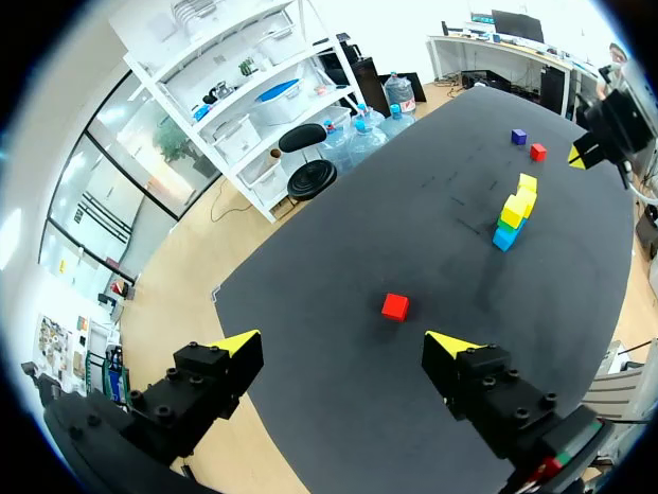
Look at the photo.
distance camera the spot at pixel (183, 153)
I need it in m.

2.381 m, roughly.

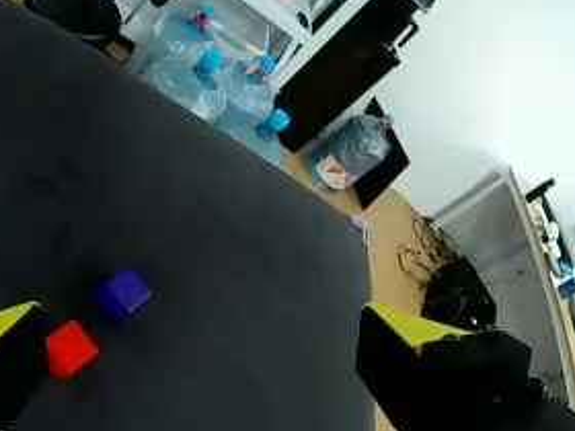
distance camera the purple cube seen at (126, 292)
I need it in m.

0.319 m, roughly.

